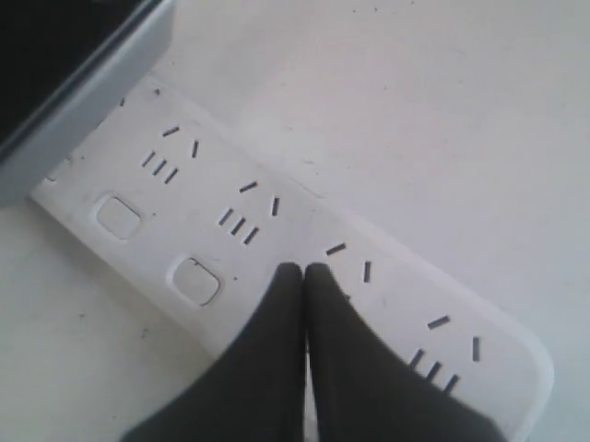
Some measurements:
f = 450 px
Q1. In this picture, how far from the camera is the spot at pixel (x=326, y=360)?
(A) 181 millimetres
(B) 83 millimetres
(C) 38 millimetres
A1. B

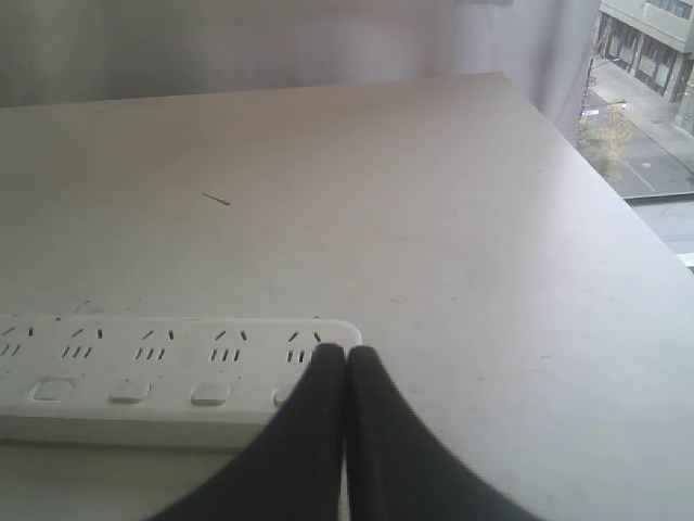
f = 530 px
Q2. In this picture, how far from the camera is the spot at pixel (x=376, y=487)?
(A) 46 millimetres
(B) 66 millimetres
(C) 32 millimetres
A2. B

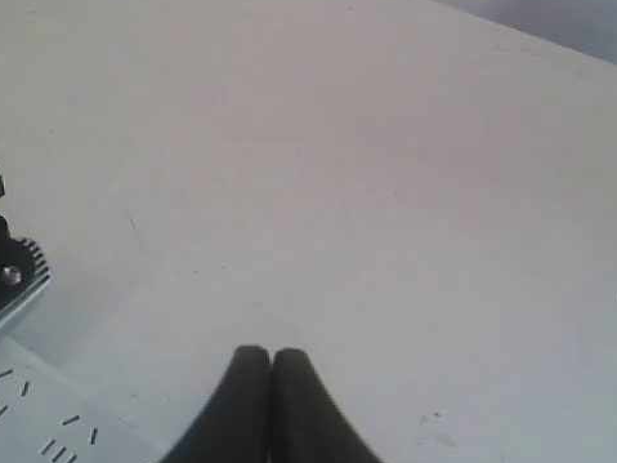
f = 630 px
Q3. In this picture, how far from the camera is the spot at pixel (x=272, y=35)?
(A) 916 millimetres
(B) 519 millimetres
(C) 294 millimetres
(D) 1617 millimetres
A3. B

